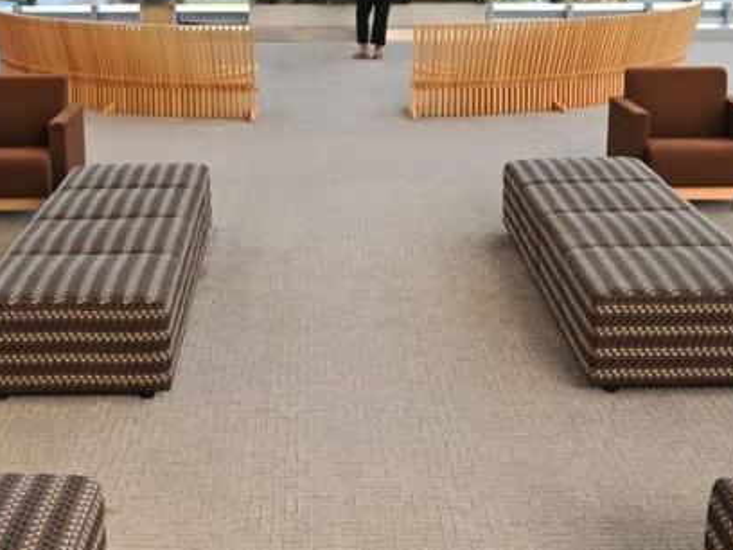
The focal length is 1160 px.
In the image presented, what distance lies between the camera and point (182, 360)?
16.5 feet

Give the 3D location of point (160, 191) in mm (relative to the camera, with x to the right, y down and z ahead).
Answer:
(-1073, -436, 5990)

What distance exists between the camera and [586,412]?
4605 mm

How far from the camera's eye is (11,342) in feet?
14.9

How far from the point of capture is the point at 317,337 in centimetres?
531

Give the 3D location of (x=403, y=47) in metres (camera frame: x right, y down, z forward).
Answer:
(0.46, -2.87, 14.59)

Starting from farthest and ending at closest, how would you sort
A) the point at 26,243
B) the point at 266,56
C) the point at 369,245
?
the point at 266,56 → the point at 369,245 → the point at 26,243

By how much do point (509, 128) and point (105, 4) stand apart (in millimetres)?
8126

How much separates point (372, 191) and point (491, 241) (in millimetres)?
1340

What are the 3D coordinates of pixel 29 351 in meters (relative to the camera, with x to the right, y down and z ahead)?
(-1.34, 0.30, 4.57)

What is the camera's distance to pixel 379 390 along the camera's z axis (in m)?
4.78

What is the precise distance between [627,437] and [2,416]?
238cm

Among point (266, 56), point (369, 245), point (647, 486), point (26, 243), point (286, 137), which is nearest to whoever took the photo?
point (647, 486)

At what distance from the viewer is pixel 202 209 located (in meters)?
6.14

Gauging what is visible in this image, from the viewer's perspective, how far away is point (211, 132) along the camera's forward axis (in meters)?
9.69

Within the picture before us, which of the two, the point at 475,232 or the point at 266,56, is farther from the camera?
the point at 266,56

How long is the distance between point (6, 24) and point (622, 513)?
8.41 m

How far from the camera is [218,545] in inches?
143

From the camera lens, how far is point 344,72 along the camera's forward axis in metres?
12.8

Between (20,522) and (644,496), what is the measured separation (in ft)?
6.87

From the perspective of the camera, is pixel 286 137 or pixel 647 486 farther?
pixel 286 137

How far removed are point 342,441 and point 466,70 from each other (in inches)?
259

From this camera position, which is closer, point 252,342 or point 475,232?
point 252,342
